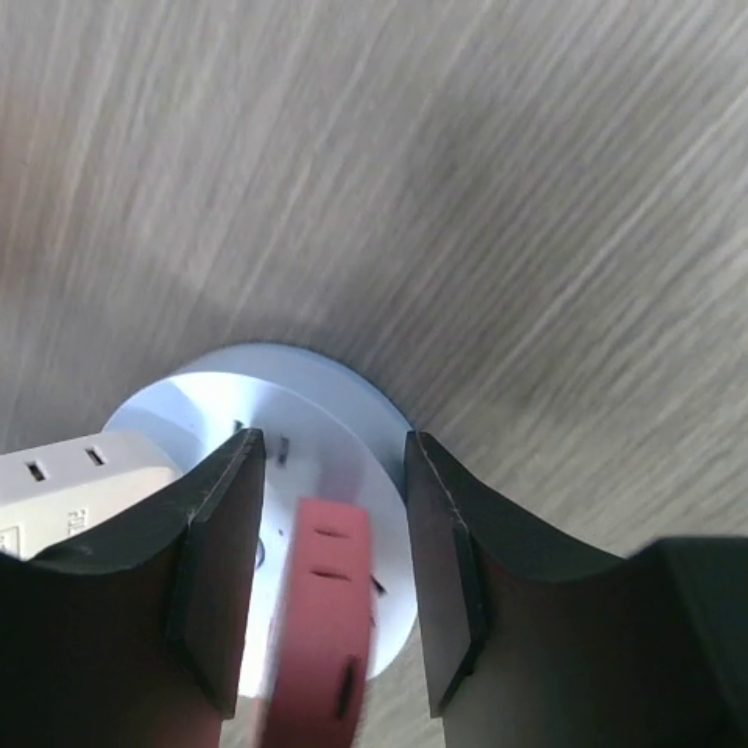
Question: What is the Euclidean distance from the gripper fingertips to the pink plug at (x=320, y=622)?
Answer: approx. 0.045 meters

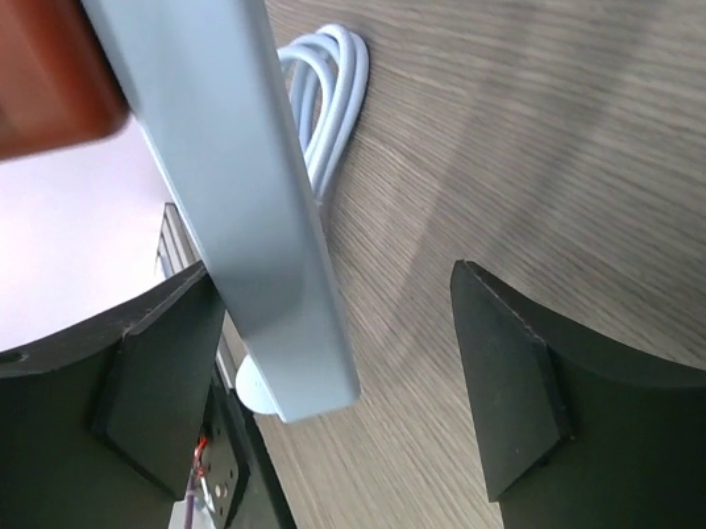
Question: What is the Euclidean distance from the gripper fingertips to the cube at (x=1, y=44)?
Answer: approx. 0.098 meters

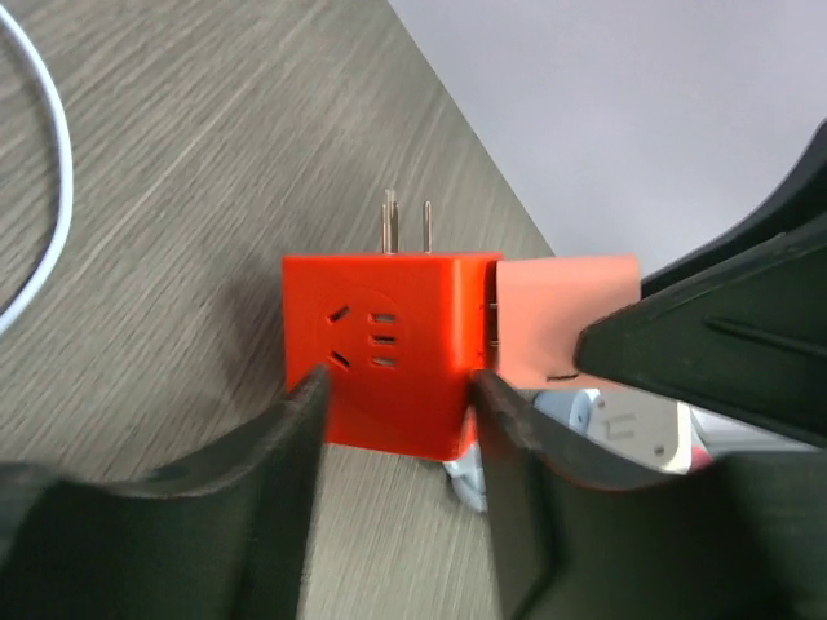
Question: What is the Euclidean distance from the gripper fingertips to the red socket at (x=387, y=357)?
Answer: approx. 0.009 meters

